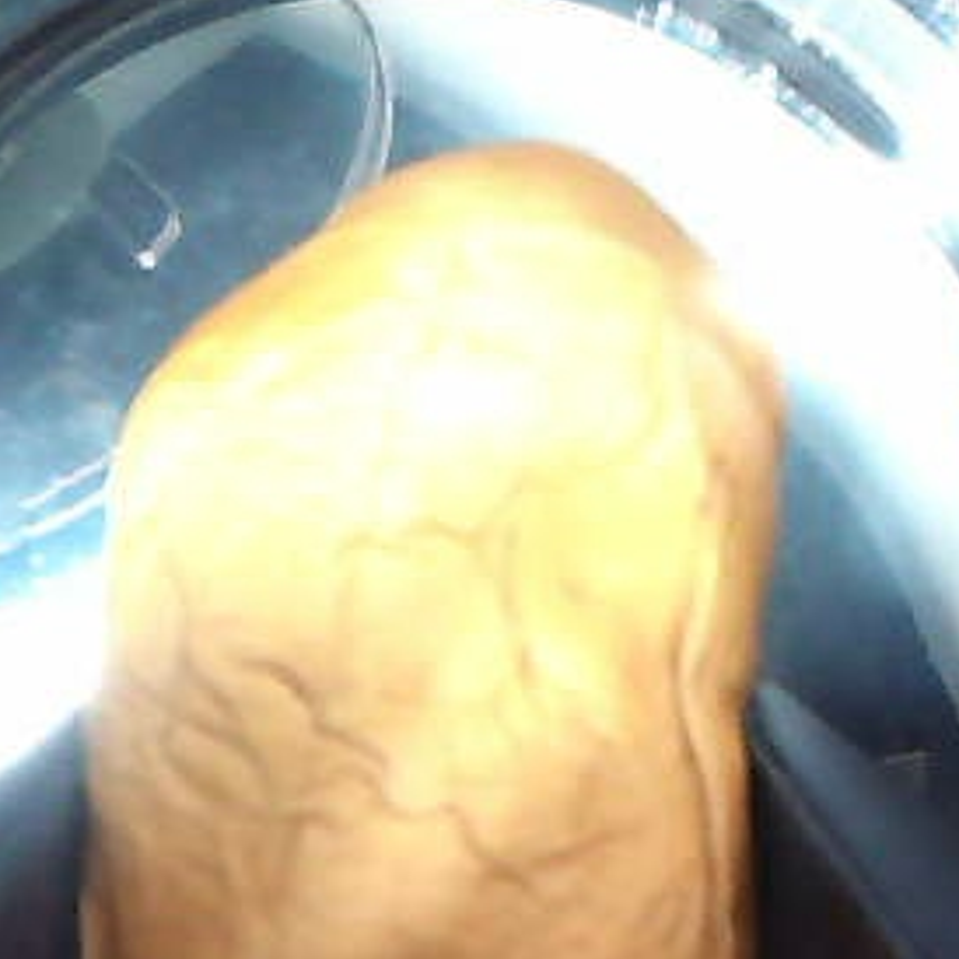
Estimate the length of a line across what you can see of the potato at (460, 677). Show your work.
Physical size ≈ 4.0 cm
Edge pixels: (106, 656), (745, 694)
Size in the image = √((745 − 106)² + (694 − 656)²) = 640 px
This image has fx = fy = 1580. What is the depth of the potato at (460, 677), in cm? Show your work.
Depth = focal length × physical size ÷ size in the image = 1580 × 4.0 ÷ 640 = 9.9 cm
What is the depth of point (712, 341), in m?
0.103
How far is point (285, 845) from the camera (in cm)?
9.2
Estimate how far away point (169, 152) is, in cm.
17.0
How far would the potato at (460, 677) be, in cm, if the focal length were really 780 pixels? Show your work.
Depth = focal length × physical size ÷ size in the image = 780 × 4.0 ÷ 640 = 4.9 cm
